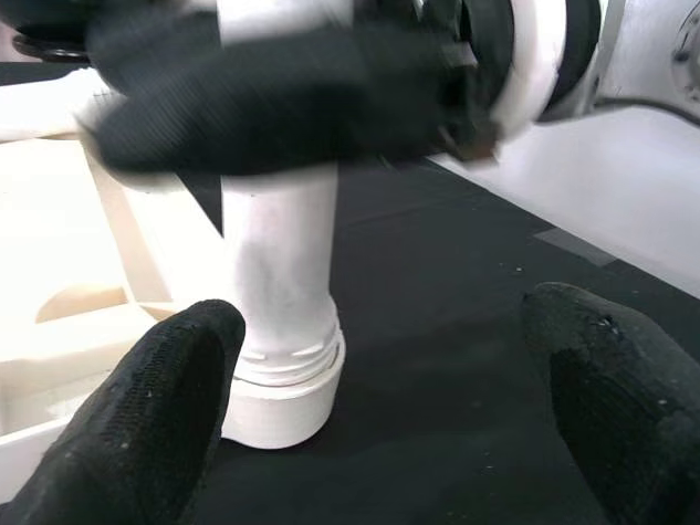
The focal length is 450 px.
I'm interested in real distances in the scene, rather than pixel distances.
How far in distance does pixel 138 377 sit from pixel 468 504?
0.529 ft

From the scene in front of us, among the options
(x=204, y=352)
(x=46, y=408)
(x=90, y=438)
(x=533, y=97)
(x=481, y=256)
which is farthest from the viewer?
(x=481, y=256)

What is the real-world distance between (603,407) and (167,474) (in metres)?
0.07

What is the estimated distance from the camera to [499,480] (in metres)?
0.19

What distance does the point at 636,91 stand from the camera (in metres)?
0.14

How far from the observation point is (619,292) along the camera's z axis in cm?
33.5

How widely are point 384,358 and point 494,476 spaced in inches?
3.11

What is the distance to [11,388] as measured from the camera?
0.580ft

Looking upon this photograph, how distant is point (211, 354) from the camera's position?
0.268ft

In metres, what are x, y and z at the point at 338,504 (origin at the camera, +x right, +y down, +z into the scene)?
(-0.004, 0.094, 0.174)

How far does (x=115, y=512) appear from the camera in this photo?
0.179 feet

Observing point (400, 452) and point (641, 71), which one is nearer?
point (641, 71)

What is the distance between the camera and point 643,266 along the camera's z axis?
366mm

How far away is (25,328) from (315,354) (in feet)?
0.40

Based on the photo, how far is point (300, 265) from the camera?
0.16 meters

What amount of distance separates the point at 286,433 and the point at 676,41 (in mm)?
190

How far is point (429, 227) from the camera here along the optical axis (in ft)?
1.26

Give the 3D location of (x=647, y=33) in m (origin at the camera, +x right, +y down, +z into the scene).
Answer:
(0.088, -0.068, 0.131)

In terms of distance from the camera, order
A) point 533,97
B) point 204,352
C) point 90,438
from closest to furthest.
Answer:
point 90,438, point 204,352, point 533,97

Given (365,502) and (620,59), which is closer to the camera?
(620,59)

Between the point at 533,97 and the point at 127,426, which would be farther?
the point at 533,97

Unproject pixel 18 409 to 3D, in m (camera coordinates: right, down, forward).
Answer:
(-0.129, 0.057, 0.174)

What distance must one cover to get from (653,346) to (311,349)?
0.13 meters
